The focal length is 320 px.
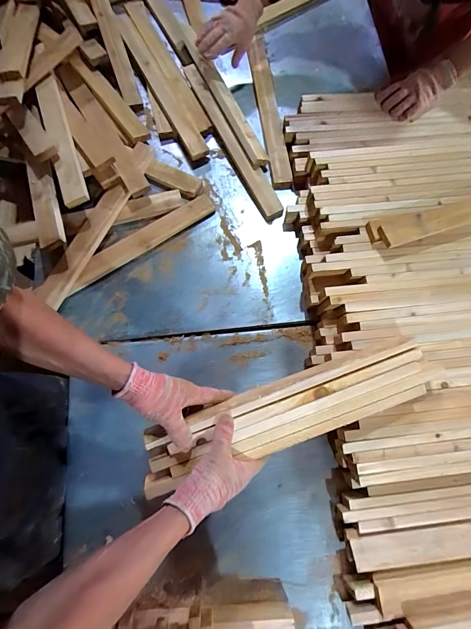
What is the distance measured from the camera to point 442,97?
33.36 inches

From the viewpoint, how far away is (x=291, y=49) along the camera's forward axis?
0.933m

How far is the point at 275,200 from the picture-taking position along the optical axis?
2.699ft

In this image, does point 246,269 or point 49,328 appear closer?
point 49,328

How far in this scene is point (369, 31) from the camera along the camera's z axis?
993 mm

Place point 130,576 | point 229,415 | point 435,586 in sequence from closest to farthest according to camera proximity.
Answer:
point 130,576, point 229,415, point 435,586

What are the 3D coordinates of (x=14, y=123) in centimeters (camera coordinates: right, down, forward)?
(-54.4, -47.1, 80.0)

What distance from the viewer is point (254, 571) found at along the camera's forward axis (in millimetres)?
626

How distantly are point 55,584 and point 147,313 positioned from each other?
49.5 centimetres

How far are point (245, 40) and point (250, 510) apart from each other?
1100 millimetres

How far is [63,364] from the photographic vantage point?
45.8 cm

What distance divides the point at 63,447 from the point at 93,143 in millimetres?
680

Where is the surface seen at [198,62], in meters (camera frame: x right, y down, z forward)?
(-0.098, -0.663, 0.854)

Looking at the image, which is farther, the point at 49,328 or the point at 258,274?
the point at 258,274

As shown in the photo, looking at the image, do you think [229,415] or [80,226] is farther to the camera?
[80,226]

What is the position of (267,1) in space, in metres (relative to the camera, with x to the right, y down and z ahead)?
(0.096, -0.925, 0.960)

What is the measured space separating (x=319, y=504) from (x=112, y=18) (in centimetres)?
134.7

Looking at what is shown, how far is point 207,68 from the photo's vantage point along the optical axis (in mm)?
860

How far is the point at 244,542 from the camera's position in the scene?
64.2 cm

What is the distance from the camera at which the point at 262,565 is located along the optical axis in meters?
0.628

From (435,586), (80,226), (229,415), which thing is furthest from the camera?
(80,226)

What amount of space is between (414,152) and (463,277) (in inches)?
12.65

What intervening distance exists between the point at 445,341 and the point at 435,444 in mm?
198
